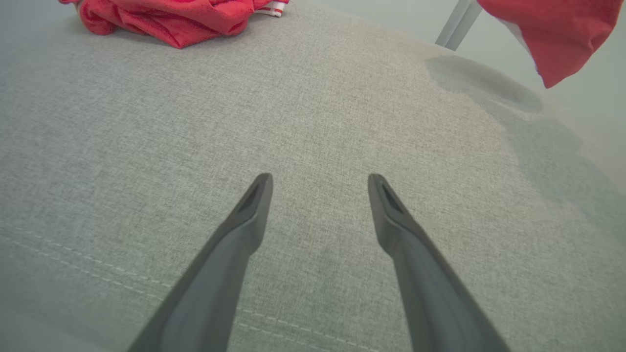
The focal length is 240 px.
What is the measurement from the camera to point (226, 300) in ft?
0.213

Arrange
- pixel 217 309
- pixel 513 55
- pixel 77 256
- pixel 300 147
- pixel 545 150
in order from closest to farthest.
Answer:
pixel 217 309 < pixel 77 256 < pixel 300 147 < pixel 545 150 < pixel 513 55

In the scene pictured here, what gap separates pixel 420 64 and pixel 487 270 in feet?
0.786

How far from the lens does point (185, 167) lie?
0.143 m

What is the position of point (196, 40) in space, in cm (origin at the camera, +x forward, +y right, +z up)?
(21.0, -10.3, 11.5)

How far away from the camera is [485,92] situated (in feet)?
0.925

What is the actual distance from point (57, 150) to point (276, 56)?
0.577 feet

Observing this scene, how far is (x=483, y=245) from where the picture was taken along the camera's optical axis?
0.153 meters

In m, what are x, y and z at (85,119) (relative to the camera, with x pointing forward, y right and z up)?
(0.146, -0.145, 0.031)

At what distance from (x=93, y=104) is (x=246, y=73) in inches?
4.27

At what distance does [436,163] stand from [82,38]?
1.016 ft

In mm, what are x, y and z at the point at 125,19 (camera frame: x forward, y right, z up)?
(184, -151, 121)

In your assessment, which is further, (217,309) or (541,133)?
(541,133)

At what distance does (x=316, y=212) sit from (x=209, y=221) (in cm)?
6.1

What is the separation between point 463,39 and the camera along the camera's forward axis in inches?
24.35

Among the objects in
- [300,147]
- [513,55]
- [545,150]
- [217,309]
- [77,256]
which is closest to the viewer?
[217,309]

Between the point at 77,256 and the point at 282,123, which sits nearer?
the point at 77,256

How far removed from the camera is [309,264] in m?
0.128

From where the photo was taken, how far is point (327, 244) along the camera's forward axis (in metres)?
0.136

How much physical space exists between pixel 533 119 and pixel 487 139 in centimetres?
11.1

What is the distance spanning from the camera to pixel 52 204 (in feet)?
0.390

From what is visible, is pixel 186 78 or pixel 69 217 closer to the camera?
pixel 69 217

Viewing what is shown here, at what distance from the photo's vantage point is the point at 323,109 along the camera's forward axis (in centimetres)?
19.3
